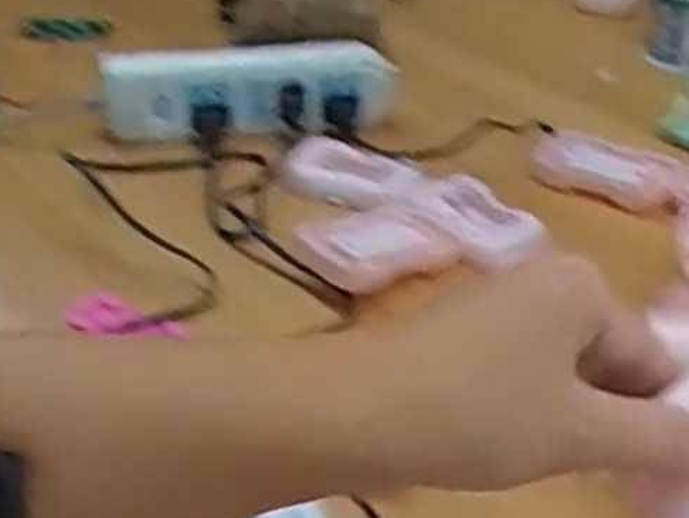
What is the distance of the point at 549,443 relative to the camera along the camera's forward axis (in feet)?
0.85

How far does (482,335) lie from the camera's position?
26.6cm

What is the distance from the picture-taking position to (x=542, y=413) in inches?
10.27

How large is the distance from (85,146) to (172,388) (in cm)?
54.7

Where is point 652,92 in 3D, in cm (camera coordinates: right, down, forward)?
(24.7, -13.1, 82.4)

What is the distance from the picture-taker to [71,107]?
2.533ft

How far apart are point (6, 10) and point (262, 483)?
30.97 inches

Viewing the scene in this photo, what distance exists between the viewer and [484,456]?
0.846 feet

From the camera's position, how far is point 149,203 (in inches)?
28.06

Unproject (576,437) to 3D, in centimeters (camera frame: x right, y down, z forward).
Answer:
(6.0, 4.6, 26.2)

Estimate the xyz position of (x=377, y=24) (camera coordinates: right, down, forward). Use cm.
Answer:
(3.0, -19.6, 89.6)

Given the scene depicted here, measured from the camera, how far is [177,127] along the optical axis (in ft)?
2.44

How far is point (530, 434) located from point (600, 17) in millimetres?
716

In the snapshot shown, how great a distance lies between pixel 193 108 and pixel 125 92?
0.153 feet

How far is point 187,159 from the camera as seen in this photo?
73.1 centimetres

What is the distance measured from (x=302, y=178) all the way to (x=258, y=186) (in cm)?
2.8

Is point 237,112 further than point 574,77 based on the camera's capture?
No

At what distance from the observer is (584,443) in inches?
10.36

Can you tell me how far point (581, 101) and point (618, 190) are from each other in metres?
0.21
